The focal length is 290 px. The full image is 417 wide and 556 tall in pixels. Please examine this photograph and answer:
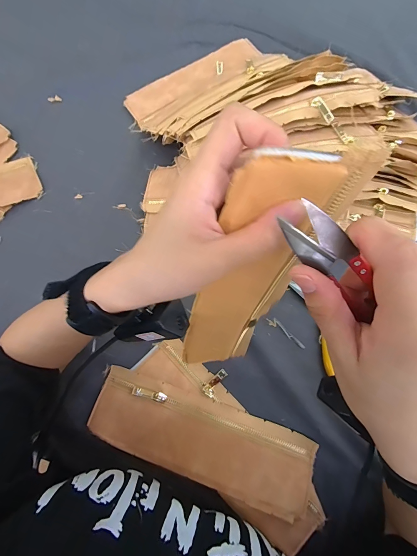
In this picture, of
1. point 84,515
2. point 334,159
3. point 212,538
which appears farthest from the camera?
point 212,538

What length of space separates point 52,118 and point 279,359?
0.53 meters

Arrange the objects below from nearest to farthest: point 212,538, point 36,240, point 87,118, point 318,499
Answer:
1. point 212,538
2. point 318,499
3. point 36,240
4. point 87,118

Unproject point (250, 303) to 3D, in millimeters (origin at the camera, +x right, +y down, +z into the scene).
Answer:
(36, 22, 247)

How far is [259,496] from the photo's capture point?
30.1 cm

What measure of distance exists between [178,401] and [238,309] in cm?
15.2

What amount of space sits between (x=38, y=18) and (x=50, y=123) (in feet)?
0.75

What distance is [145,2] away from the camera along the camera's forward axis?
0.55 metres

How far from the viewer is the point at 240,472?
0.31 metres

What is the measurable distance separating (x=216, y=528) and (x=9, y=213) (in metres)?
0.47

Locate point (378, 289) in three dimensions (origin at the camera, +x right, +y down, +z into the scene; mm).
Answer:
(72, 5, 123)

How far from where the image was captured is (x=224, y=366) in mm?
351

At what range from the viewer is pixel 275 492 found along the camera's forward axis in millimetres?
304

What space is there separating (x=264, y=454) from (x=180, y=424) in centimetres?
9.7

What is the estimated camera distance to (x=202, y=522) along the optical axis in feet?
0.86

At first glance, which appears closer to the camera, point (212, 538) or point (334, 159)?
point (334, 159)

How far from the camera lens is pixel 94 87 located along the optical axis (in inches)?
19.95

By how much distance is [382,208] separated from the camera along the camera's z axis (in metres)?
0.38

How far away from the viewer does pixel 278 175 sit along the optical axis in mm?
131

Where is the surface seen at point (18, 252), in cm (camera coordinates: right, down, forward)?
(-27.0, -3.6, 41.1)

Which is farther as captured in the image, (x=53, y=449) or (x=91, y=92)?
(x=91, y=92)

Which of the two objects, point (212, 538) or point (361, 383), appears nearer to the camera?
point (361, 383)

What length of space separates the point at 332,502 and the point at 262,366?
0.504 ft
